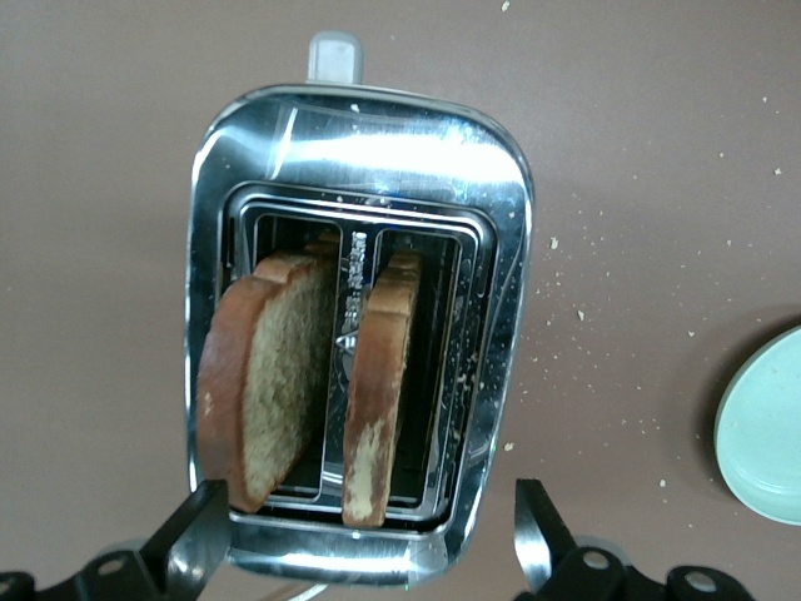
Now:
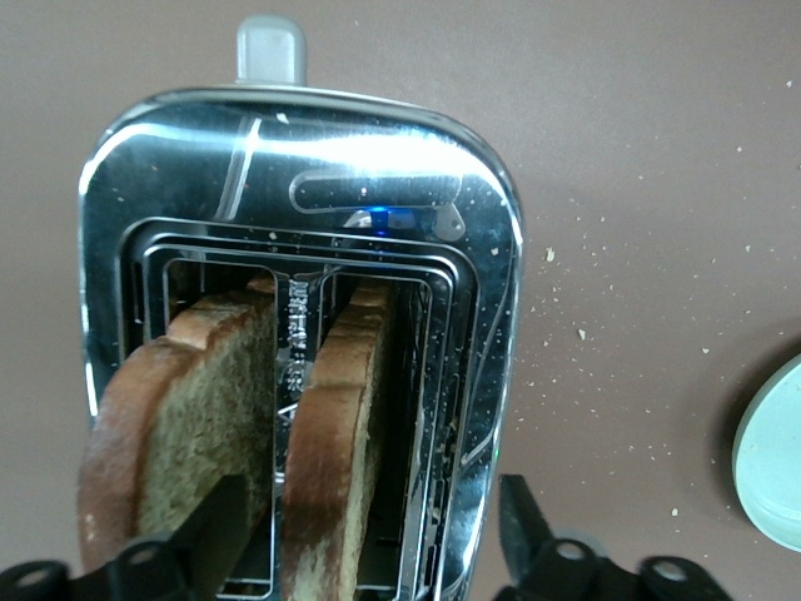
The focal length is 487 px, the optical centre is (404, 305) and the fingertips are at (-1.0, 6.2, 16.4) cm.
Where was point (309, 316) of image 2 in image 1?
[366, 262]
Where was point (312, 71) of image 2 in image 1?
[364, 76]
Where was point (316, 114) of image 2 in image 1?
[379, 106]
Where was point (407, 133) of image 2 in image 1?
[448, 122]
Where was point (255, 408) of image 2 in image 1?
[311, 345]
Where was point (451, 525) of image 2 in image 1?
[469, 441]
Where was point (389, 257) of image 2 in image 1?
[429, 218]
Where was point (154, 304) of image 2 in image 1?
[244, 251]
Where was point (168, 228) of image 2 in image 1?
[260, 190]
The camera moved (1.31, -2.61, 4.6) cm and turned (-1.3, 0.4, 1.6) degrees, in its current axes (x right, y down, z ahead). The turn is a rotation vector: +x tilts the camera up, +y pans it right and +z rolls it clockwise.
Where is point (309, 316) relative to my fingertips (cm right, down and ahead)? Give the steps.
In image 1: (366, 262)
Lens distortion: small
Without the rotation = (366, 262) rotated by (1.3, -0.4, -1.6) degrees = (361, 252)
Shift in y = 252 − 316 = -64 px
Pixels from centre = 252 − 305 = -53 px
Depth = (focal length × move down − pixels from centre × move ahead) / shift = (487 × (-2.61) − (-53) × 4.6) / (-64) = (-1271.07 − (-243.8)) / (-64) = -1027.27 / (-64) = 16.1 cm
Right of the camera = (x − centre x) × depth / focal length = (309 − 404) × 16.1 / 487 = -3.1 cm
Down from the camera = (y − centre y) × depth / focal length = (316 − 305) × 16.1 / 487 = 0.4 cm
Offset = (right, down, depth) − fingertips = (-3.1, 0.4, 16.1) − (-1.0, 6.2, 16.4) = (-2.1, -5.8, -0.3) cm
Would the fingertips close on that exact spot? no
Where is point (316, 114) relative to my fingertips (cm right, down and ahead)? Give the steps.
In image 1: (379, 106)
Lens distortion: small
Without the rotation = (379, 106) rotated by (1.3, -0.4, -1.6) degrees = (370, 94)
Shift in x = 370 − 316 = 54 px
Pixels from centre = 370 − 404 = -34 px
Depth = (focal length × move right − pixels from centre × move ahead) / shift = (487 × 1.31 − (-34) × 4.6) / 54 = (637.97 − (-156.4)) / 54 = 794.37 / 54 = 14.7 cm
Right of the camera = (x − centre x) × depth / focal length = (316 − 404) × 14.7 / 487 = -2.7 cm
Down from the camera = (y − centre y) × depth / focal length = (114 − 305) × 14.7 / 487 = -5.8 cm
Offset = (right, down, depth) − fingertips = (-2.7, -5.8, 14.7) − (-1.0, 6.2, 16.4) = (-1.7, -12.0, -1.7) cm
Would the fingertips close on that exact spot? no
